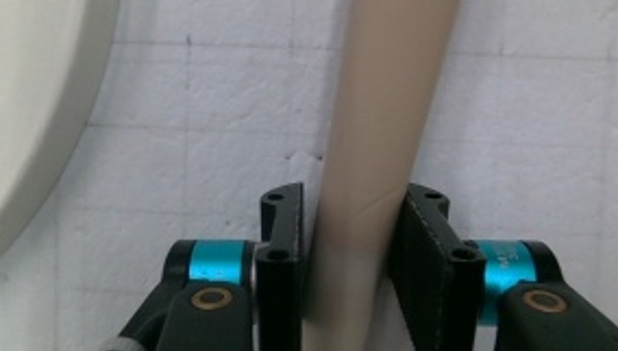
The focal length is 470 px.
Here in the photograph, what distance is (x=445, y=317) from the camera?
0.07 m

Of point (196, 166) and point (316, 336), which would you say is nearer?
point (316, 336)

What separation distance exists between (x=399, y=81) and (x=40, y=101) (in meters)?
0.07

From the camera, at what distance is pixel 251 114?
0.11 metres

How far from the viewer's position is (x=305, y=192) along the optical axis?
0.11 metres

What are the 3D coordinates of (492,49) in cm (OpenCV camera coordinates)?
(4.1, -2.8, 10.7)

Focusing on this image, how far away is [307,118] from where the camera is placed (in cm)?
10.8

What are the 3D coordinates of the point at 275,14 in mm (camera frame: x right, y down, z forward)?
(-8, -36, 108)

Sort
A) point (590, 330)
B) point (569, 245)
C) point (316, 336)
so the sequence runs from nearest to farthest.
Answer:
point (590, 330) < point (316, 336) < point (569, 245)

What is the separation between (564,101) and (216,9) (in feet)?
0.27

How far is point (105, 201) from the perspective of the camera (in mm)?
109

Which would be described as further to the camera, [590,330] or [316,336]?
[316,336]

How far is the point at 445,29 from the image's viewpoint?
84 millimetres

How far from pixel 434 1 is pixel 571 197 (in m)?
0.06

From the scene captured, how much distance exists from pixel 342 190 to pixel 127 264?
5.8 cm

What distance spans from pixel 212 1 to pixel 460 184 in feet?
0.23

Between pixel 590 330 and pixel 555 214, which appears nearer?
pixel 590 330

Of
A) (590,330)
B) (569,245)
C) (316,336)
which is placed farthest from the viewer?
(569,245)

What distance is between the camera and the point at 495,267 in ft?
0.23

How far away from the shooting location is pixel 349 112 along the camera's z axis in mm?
83

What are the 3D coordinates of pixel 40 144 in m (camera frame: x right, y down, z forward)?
(-0.058, -0.006, 0.100)

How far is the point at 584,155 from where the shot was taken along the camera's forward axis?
10.6 centimetres
